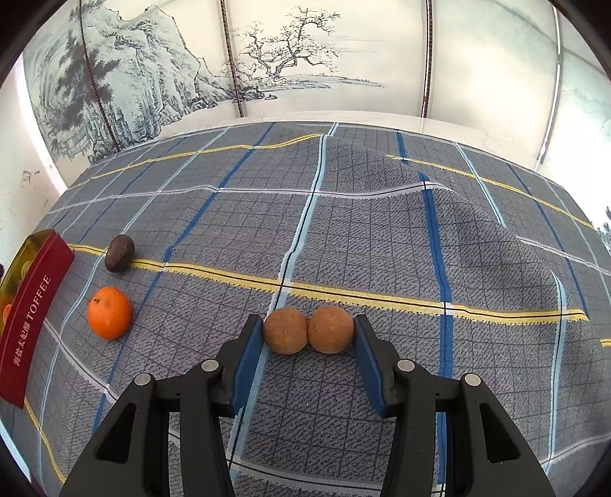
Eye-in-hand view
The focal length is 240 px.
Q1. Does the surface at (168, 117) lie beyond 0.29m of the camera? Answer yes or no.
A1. yes

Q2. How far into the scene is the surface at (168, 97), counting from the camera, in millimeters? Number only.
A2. 475

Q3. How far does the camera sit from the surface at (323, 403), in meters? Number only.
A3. 0.100

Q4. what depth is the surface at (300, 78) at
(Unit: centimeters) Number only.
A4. 45.9

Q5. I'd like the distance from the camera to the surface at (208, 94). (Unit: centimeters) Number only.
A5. 49.2

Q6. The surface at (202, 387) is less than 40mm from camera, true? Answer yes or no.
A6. no

